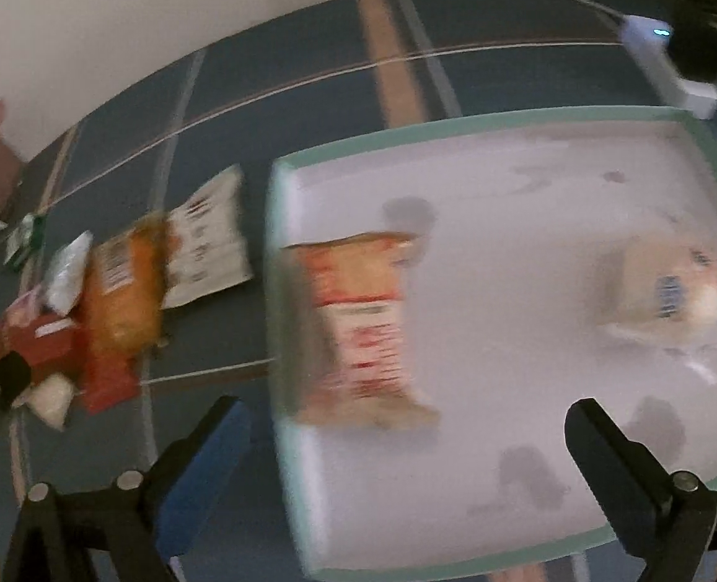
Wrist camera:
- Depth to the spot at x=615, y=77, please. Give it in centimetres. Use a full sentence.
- The range from the camera to the spot at x=615, y=77 is 23.0 centimetres.
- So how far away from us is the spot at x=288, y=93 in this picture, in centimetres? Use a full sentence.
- The distance between the lens and the spot at x=288, y=93 is 28.8 centimetres.
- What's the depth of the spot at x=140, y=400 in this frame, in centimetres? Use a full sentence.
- In camera coordinates, the spot at x=140, y=400 has a depth of 23.0 centimetres.
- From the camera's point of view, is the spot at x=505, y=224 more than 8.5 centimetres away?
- yes
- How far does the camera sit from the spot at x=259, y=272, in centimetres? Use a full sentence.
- The estimated depth of the spot at x=259, y=272 from the camera is 23.7 centimetres.
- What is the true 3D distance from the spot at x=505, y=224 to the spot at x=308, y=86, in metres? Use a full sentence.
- In the real scene, the spot at x=505, y=224 and the spot at x=308, y=86 are separated by 0.200 metres, point to point.
